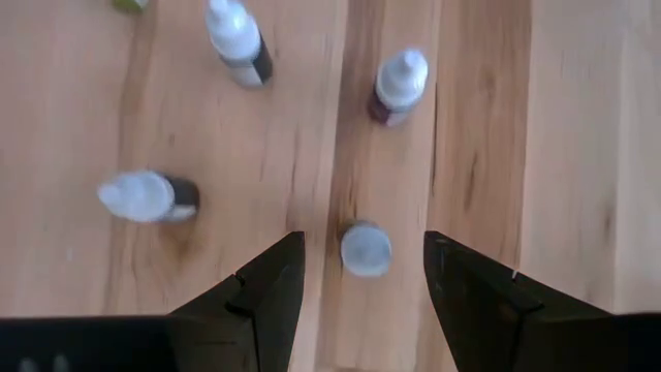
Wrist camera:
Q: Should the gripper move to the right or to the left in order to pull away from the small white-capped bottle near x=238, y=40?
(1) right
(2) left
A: 1
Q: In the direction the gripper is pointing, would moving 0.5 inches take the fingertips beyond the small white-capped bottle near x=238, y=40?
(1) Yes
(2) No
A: 2
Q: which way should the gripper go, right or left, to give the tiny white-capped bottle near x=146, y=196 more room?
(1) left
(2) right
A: 2
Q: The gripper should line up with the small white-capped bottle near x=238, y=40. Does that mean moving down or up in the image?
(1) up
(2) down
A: 1
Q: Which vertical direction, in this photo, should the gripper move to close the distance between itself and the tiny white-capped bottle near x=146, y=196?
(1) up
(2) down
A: 1
